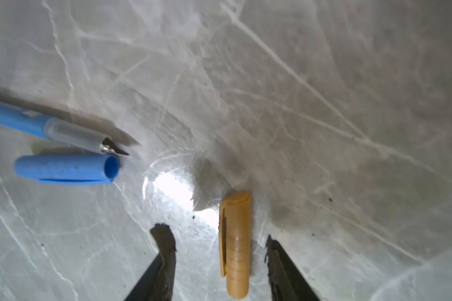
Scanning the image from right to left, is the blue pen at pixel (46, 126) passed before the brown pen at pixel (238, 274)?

no

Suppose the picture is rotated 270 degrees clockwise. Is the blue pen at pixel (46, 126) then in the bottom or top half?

bottom

